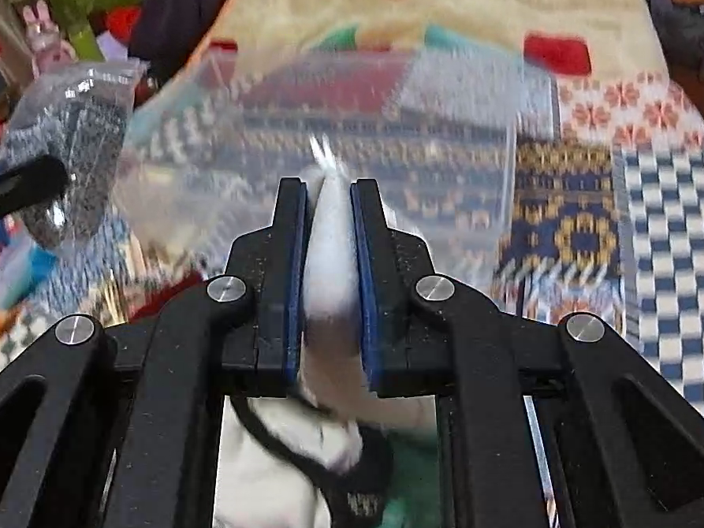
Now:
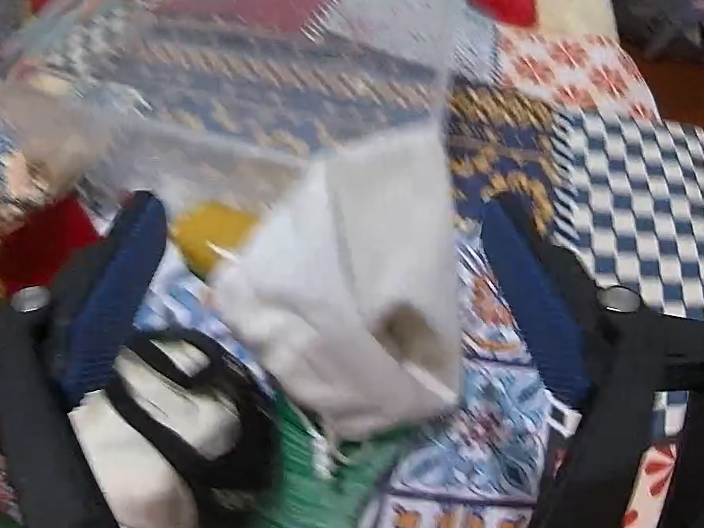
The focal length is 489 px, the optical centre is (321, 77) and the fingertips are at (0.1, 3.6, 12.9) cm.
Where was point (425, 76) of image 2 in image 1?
[495, 137]
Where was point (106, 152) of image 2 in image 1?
[217, 232]
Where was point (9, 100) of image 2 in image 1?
[119, 193]
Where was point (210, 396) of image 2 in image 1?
[338, 424]
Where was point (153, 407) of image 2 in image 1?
[286, 440]
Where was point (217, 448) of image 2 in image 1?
[345, 465]
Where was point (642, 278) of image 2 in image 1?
[699, 291]
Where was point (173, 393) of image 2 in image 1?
[304, 427]
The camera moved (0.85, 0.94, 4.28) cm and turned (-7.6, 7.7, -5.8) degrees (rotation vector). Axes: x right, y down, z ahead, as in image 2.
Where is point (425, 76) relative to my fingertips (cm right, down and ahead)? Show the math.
Same point in image 1: (495, 137)
Lens distortion: small
With the camera's turn undone = (495, 137) rotated by (7.6, -7.7, 5.8) degrees = (419, 84)
Shift in y = 84 − 76 = 8 px, too small to triangulate
Depth by eye ≈ 33.9 cm
Right of the camera = (x − centre x) × depth ÷ focal length = (425 − 321) × 33.9 ÷ 489 = 7.2 cm
Down from the camera = (y − centre y) × depth ÷ focal length = (76 − 77) × 33.9 ÷ 489 = -0.1 cm
Offset = (right, down, depth) − fingertips = (7.2, -0.1, 33.9) − (0.1, 3.6, 12.9) = (7.1, -3.7, 21.0) cm
Between the fingers? no
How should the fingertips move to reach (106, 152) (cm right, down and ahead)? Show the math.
Same point in image 1: (217, 232)
Lens distortion: too large to triangulate
Depth by eye ≈ 24.1 cm
Right of the camera ≈ -11.5 cm
Down from the camera ≈ 4.0 cm
Offset = (right, down, depth) − fingertips = (-11.5, 4.0, 24.1) − (0.1, 3.6, 12.9) = (-11.6, 0.4, 11.2) cm
Between the fingers? no
